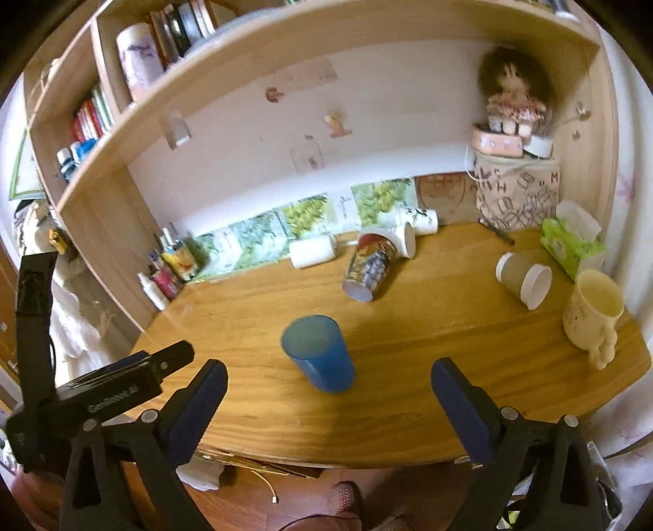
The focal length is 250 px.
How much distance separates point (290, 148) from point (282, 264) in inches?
11.24

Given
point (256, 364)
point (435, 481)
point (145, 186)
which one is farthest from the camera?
point (435, 481)

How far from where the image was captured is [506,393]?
23.7 cm

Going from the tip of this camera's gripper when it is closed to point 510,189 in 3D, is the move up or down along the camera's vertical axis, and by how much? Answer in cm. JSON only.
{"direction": "up", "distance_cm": 23.8}

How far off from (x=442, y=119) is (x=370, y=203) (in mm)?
283

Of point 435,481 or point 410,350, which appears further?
point 435,481

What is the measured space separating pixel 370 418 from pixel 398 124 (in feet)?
1.85

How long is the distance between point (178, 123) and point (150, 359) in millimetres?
649

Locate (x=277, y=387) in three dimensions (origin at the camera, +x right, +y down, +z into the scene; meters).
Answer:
(-0.079, 0.147, 0.352)

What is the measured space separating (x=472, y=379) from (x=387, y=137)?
19.99 inches

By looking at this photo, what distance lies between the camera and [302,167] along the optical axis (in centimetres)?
55.6

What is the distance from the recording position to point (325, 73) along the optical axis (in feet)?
1.29

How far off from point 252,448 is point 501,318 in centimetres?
40.5

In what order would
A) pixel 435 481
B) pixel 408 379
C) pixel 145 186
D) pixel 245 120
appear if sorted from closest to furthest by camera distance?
1. pixel 408 379
2. pixel 245 120
3. pixel 145 186
4. pixel 435 481

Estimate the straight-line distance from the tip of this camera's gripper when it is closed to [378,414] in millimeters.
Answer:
201

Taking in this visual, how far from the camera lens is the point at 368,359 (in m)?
0.35

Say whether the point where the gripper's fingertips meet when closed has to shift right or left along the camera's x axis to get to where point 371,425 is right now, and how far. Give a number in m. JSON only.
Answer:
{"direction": "right", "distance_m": 0.048}

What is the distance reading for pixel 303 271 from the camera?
55.8 cm

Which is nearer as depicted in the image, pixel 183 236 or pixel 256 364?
pixel 256 364

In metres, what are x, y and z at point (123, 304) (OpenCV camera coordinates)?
(-0.585, 0.044, 0.531)

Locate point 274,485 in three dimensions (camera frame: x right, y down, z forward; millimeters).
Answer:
(-239, 832, 809)

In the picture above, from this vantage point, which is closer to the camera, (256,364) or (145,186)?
(256,364)

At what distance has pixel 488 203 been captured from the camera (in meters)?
0.46

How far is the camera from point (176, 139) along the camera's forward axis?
1.633 feet

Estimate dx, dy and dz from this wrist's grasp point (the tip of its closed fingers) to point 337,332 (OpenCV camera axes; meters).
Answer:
(0.006, 0.011, 0.138)

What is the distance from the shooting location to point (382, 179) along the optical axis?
0.56m

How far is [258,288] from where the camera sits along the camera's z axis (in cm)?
56.2
